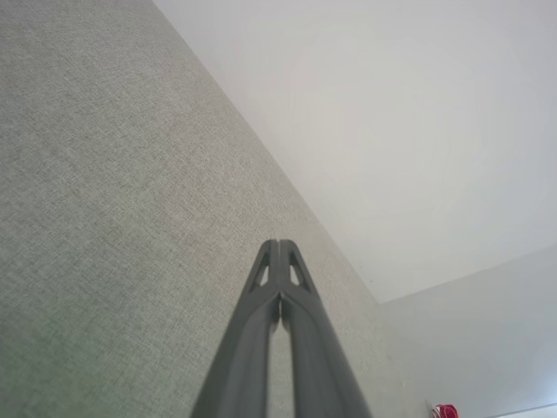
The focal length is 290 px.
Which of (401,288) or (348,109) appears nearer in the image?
(348,109)

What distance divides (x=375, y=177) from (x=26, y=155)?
0.617m

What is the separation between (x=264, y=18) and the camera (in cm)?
51.1

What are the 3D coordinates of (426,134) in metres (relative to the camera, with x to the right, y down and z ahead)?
(0.302, -0.152, 0.568)

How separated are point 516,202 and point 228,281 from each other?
2.269 ft

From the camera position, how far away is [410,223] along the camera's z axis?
697 mm

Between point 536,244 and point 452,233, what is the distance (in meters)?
0.197

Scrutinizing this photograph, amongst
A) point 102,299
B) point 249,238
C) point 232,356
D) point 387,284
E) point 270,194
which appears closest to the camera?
point 232,356

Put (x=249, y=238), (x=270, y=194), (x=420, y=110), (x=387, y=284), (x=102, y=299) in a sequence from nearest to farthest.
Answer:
1. (x=102, y=299)
2. (x=249, y=238)
3. (x=270, y=194)
4. (x=420, y=110)
5. (x=387, y=284)

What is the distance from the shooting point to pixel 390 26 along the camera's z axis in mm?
475

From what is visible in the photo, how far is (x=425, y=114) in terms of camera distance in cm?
54.6

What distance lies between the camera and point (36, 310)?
12.5cm

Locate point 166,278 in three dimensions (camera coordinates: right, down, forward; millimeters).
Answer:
(-71, 44, 182)

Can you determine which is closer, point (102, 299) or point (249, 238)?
point (102, 299)

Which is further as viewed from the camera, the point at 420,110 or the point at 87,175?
the point at 420,110

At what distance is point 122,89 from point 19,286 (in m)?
0.168

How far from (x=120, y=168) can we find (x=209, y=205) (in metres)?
0.077

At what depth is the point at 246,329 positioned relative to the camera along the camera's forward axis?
0.224ft

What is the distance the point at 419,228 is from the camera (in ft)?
2.304

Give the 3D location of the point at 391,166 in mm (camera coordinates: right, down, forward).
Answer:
(250, -94, 625)

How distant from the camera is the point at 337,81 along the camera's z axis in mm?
547

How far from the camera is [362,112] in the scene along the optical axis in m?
0.571

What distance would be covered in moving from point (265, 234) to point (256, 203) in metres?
0.037
